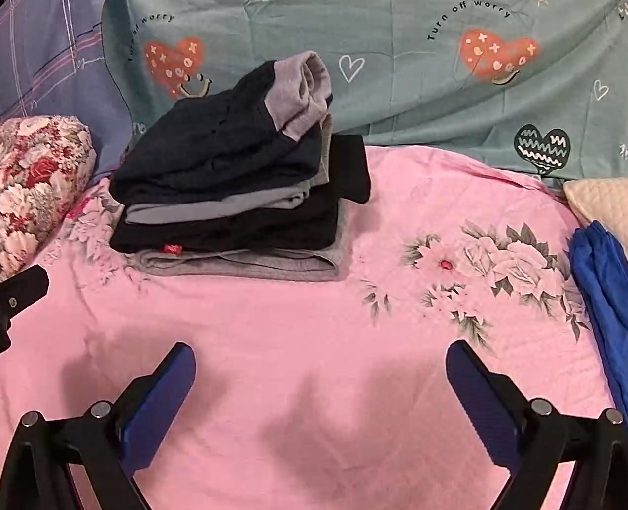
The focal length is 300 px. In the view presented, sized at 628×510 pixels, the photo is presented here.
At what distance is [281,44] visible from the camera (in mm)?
426

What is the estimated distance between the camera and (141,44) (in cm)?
43.1

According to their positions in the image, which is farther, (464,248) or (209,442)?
(464,248)

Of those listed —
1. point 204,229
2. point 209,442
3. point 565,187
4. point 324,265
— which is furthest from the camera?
point 565,187

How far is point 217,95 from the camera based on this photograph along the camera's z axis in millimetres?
316

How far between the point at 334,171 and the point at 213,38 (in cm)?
39.1

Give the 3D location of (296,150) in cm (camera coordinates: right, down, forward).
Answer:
(-1.5, -8.6, 24.0)

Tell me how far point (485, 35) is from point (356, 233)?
1.391 feet

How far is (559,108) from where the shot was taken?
0.416m

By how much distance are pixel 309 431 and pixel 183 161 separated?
0.841 ft

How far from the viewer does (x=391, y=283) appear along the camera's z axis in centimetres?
32.6

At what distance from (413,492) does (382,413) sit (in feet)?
0.243

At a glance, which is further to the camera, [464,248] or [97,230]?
[97,230]

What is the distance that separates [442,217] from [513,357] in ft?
0.733

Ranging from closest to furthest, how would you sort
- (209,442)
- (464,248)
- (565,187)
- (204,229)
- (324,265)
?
1. (209,442)
2. (204,229)
3. (324,265)
4. (464,248)
5. (565,187)

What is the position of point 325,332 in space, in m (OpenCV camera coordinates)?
(0.010, 0.074, 0.284)

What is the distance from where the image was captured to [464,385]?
91 mm

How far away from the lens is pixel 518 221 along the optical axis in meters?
0.396

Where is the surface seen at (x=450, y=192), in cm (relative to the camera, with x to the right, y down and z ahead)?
(21.5, -9.9, 44.0)

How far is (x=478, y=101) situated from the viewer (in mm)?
439

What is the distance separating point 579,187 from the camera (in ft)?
1.252

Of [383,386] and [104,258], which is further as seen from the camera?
[104,258]

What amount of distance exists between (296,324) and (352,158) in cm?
17.7
